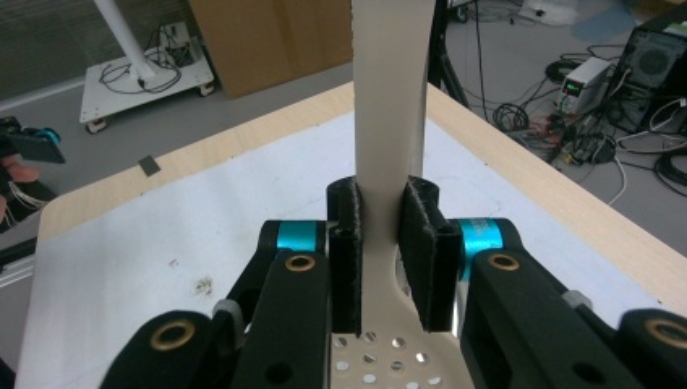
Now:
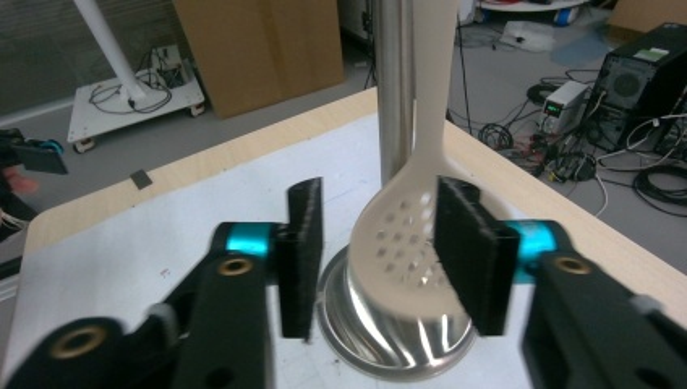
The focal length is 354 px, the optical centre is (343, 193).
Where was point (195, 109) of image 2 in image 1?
[204, 88]
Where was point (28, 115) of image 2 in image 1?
[40, 96]
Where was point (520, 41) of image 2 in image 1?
[541, 14]
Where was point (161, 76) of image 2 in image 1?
[170, 55]
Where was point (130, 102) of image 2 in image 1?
[140, 82]
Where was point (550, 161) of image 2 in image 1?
[567, 142]
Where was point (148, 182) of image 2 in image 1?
[156, 169]
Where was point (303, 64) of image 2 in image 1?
[313, 41]
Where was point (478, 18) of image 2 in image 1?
out of view
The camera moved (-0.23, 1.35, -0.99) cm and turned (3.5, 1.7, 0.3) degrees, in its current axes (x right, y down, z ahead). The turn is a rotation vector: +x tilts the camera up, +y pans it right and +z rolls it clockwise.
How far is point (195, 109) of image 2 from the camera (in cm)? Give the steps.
Same point in image 1: (204, 88)
Lens distortion: small
With the camera's turn undone = (204, 88) rotated by (-3.5, -1.7, -0.3) degrees = (194, 111)
Shift in y = 111 - 109 = 2 px, too small to triangulate
Estimated depth ≈ 184.8 cm
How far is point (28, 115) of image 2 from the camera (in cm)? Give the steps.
Same point in image 1: (40, 96)
Lens distortion: small
With the camera's turn undone = (40, 96) rotated by (-3.5, -1.7, -0.3) degrees = (26, 118)
Shift in y = 118 - 115 = 3 px, too small to triangulate
Estimated depth ≈ 204.9 cm
